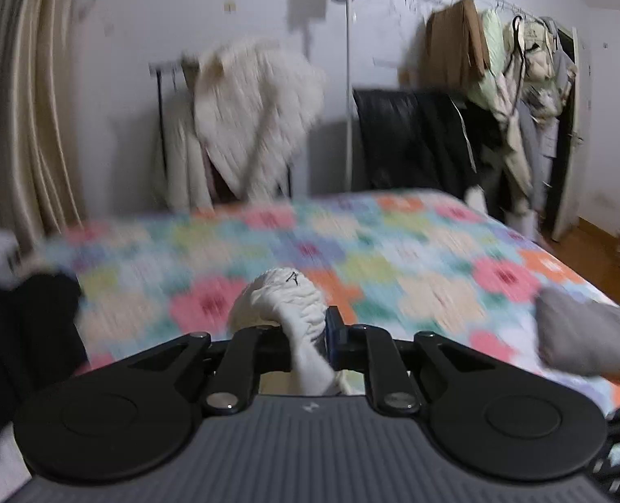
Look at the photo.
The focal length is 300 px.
Point (218,347) and the cream coat at (249,113) are 1099 mm apart.
The depth of the cream coat at (249,113) is 1030 mm.
Between point (449,349) and the flowered bedspread at (408,251), the one that lies farther from the camera is the flowered bedspread at (408,251).
When point (473,124) and point (132,290) are compared by camera distance, the farther is point (473,124).
The distance from the camera to point (218,347) is 92 mm.
